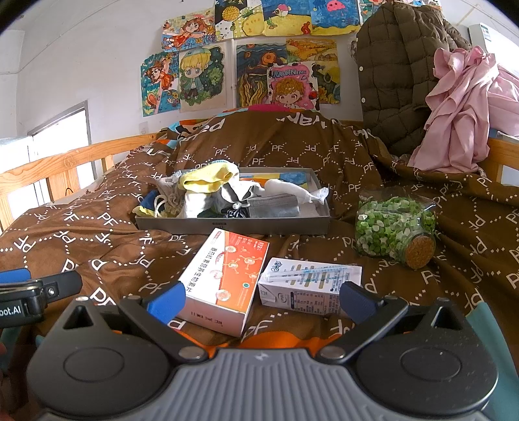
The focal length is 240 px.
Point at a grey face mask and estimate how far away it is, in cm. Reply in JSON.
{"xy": [272, 205], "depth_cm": 42.2}
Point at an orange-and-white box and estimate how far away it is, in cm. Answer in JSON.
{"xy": [227, 275], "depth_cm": 25.2}
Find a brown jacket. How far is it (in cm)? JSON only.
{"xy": [399, 74], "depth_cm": 62.7}
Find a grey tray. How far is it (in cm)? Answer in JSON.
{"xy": [234, 225], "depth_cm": 40.6}
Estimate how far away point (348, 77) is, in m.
1.02
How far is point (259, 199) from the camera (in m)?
0.42
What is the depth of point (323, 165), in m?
0.63
